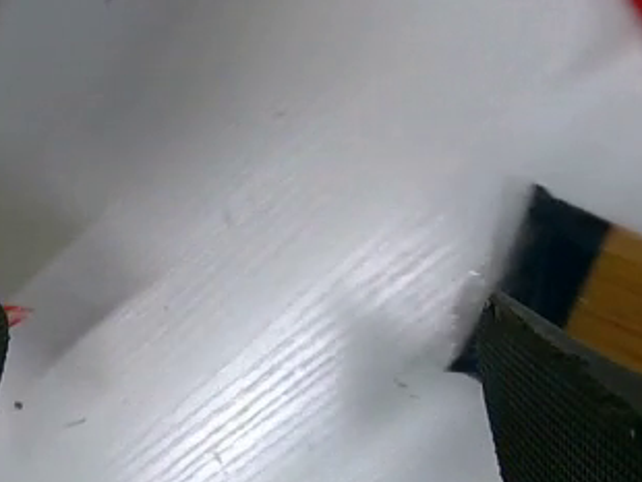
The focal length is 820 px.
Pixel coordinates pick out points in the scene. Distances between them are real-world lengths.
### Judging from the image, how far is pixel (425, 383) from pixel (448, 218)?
roughly 6.8 centimeters

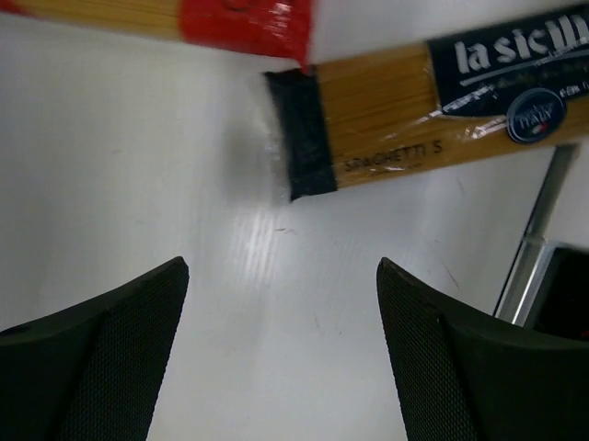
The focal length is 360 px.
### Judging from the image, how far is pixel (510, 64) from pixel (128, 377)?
roughly 22.8 centimeters

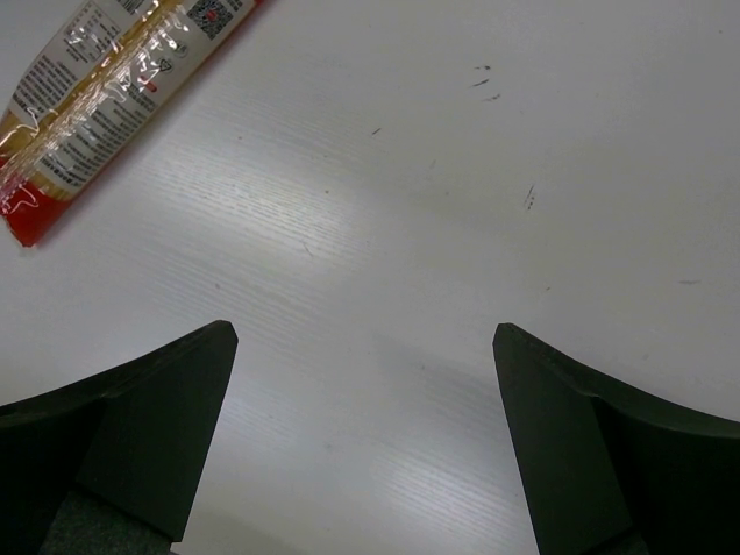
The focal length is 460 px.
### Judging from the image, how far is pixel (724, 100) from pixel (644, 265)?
roughly 12.4 centimeters

